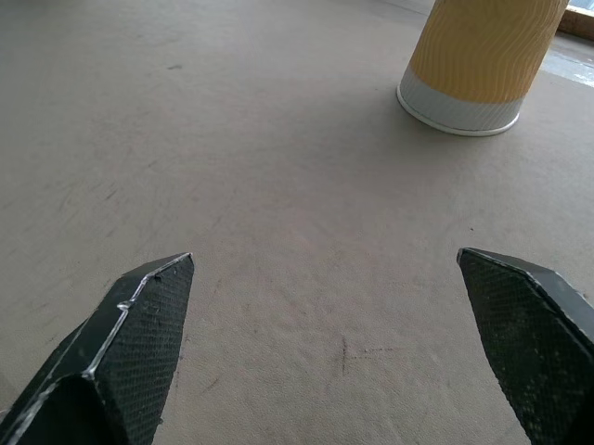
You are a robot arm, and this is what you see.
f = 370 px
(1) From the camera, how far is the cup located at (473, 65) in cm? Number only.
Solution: 19.1
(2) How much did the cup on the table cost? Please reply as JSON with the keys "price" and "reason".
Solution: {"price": null, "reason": "The photo can't show what the cup cost."}
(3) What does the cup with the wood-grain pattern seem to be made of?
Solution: Probably paper or cardboard
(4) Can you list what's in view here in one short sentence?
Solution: There is a tan and whitish cup on a scuffed, brownish-grey surface, with two black gripper fingers at the edges.
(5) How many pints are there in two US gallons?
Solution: 16 pints
